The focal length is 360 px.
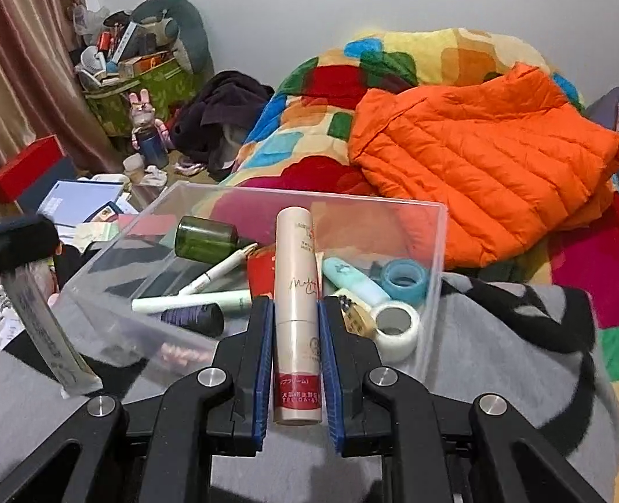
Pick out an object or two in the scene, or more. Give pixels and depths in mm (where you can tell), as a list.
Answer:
- green bottle [205,239]: 318 mm
- colourful blanket [315,90]: 781 mm
- orange jacket [483,148]: 456 mm
- clear plastic bin [434,276]

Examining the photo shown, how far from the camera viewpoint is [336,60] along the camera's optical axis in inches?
31.16

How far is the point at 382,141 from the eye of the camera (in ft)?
1.826

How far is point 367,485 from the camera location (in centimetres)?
17.7

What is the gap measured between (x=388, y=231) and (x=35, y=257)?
0.245 m

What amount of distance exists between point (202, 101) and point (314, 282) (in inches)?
40.53

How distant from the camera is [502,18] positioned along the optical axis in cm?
117.3

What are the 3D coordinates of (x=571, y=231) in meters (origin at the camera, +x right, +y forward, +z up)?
(0.399, 0.436, 0.021)

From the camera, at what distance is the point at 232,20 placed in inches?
60.90

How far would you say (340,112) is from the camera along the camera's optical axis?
0.735 metres

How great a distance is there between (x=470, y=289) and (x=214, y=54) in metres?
1.938

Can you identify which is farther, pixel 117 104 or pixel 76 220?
pixel 117 104

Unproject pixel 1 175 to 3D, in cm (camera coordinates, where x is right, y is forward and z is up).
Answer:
(-95.5, 78.6, 21.3)

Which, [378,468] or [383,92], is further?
[383,92]

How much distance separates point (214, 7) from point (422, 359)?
1968mm

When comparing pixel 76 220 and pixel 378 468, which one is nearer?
pixel 378 468

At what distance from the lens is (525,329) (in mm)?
225

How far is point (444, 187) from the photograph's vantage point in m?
0.472
